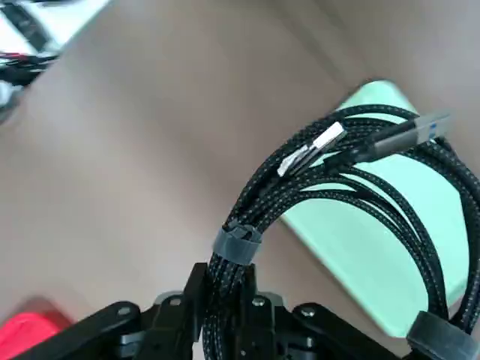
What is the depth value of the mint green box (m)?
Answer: around 0.488m
